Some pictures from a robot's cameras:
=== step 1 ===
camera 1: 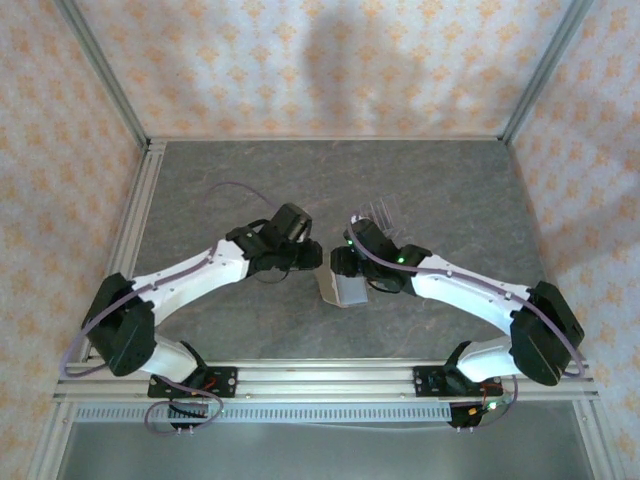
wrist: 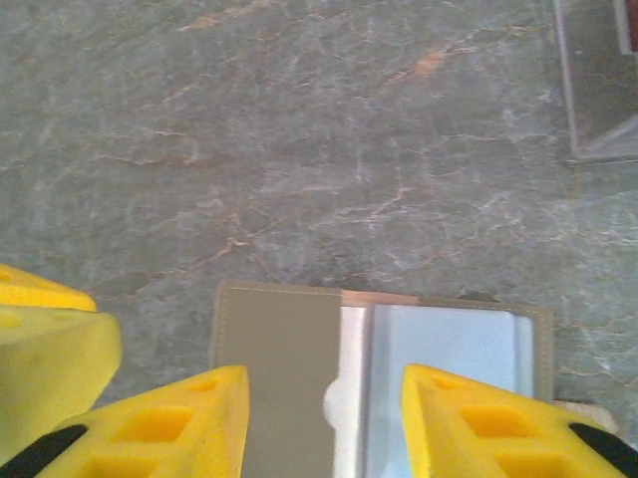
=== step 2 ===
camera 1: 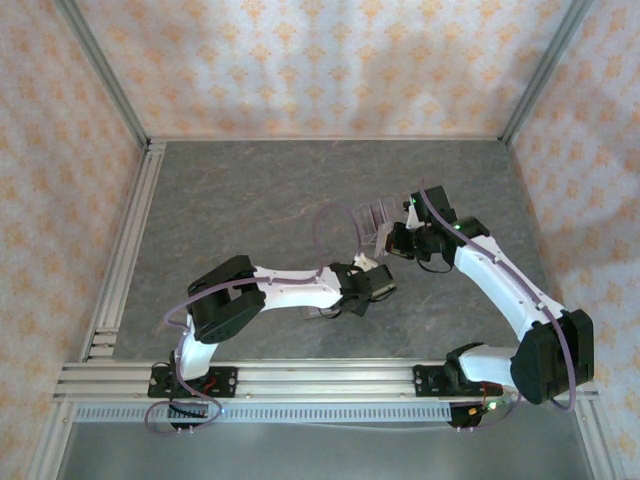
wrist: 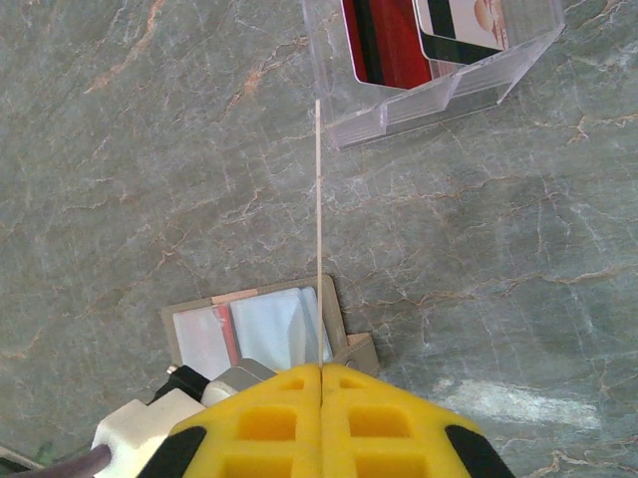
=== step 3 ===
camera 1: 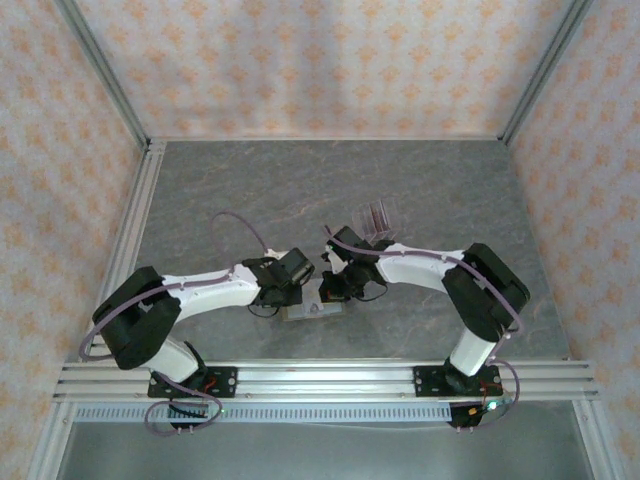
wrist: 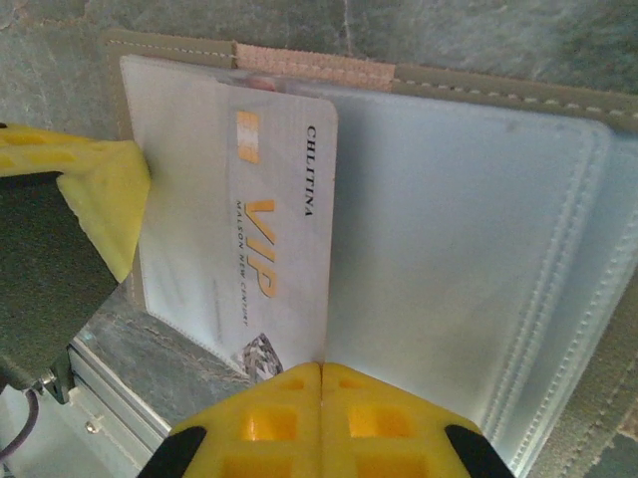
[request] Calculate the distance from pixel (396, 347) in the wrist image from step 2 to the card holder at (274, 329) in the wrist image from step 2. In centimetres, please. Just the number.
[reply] 8.0
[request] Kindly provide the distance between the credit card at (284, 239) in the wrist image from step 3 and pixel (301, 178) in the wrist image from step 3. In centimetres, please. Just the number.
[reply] 1.6
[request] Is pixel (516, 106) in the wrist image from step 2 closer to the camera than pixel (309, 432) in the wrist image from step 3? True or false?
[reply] False.
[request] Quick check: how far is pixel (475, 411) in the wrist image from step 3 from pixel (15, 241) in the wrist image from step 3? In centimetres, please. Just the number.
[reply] 11.0
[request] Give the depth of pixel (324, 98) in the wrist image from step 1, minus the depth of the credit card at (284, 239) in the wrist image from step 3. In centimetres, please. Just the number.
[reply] 13.8
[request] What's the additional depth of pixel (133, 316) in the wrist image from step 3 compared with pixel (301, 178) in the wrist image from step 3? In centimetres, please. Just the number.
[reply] 10.8
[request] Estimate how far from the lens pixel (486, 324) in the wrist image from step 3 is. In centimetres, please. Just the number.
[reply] 8.2
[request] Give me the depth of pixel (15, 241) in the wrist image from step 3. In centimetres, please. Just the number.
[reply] 8.3
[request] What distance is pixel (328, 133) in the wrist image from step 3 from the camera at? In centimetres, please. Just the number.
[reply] 7.7
